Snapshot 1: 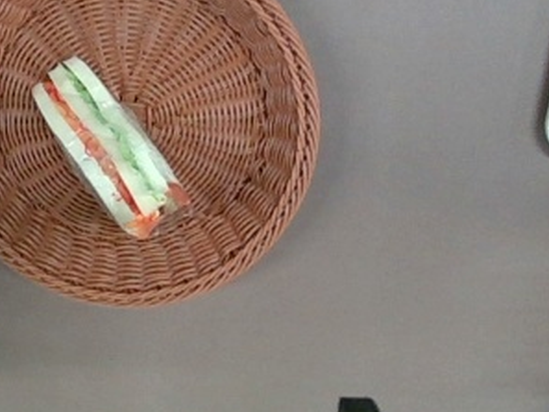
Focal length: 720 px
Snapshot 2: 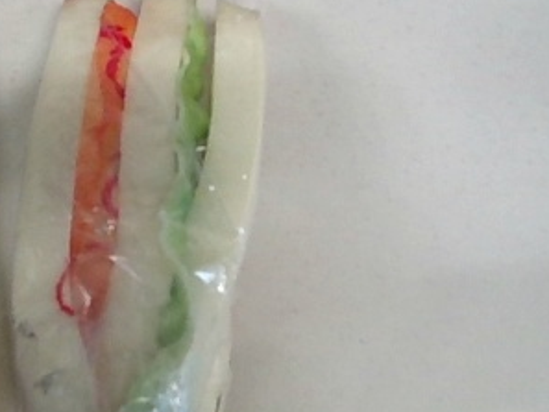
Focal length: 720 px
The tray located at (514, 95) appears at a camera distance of 0.207 metres.
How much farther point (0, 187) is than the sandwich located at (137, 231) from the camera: 0.063 metres.
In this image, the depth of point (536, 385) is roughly 0.232 metres.
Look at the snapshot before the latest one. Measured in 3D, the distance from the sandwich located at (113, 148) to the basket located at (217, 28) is 0.132 metres.
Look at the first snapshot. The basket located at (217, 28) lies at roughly 0.548 metres from the camera.
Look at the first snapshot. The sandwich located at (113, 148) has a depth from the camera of 0.491 metres.
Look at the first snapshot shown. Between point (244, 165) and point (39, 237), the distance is 0.179 metres.
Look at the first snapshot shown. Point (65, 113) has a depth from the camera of 0.510 metres.
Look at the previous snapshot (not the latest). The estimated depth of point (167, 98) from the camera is 0.559 metres.
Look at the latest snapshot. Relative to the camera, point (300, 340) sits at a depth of 0.220 metres.
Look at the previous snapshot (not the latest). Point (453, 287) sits 0.662 metres from the camera.
